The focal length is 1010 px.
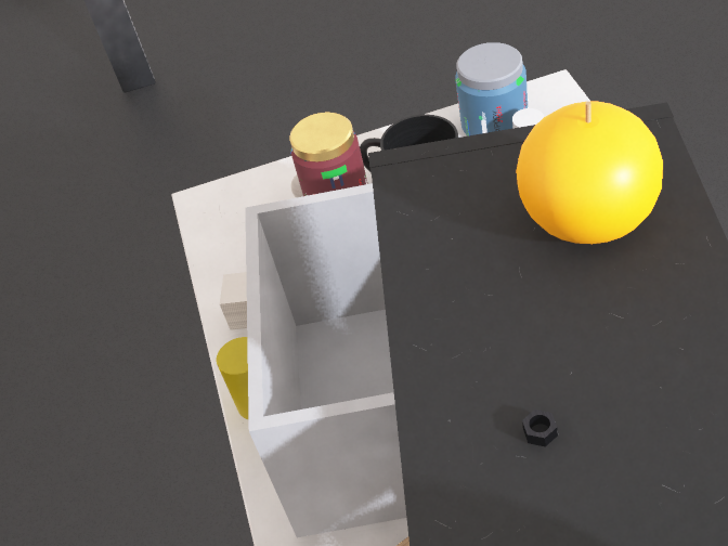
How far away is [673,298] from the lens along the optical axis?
456mm

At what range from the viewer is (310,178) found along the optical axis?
1.065 m

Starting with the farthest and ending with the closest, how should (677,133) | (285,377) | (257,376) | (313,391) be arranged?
(313,391), (285,377), (257,376), (677,133)

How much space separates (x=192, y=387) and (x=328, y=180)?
1.127 meters

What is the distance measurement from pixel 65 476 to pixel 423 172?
163.7 cm

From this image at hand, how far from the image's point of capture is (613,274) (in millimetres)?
472

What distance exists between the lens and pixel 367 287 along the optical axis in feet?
3.435

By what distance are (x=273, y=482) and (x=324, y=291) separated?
25.8cm

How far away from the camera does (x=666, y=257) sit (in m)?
0.473

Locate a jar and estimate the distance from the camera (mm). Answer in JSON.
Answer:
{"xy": [490, 88], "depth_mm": 1168}

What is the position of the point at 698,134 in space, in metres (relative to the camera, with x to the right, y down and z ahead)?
(0.788, -0.326, 2.349)

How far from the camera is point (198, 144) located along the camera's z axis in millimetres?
2646

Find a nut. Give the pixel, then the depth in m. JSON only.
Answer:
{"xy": [540, 419], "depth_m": 0.420}

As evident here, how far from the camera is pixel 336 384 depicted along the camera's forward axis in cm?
101.7

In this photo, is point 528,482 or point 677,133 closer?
point 528,482

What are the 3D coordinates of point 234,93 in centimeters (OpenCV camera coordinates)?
(-35.4, -49.0, 277.5)

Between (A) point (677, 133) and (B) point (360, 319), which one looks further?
(B) point (360, 319)

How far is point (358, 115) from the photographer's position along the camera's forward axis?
8.588 ft

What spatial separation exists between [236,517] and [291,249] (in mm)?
997
